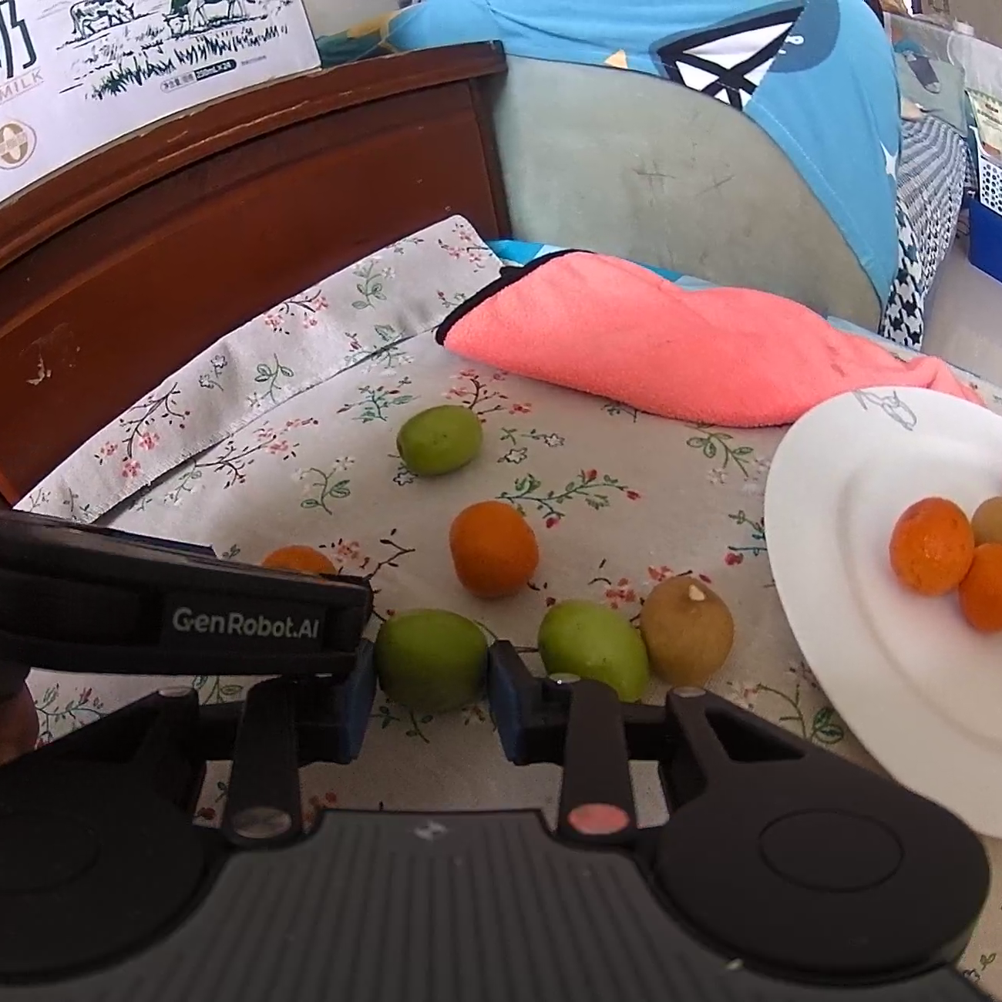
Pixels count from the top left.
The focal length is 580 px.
Does the width of the lone green jujube exceed 3 inches? Answer: No.
Which is closer to the camera if you compare the pink towel and the brown longan-like fruit? Answer: Looks like the brown longan-like fruit.
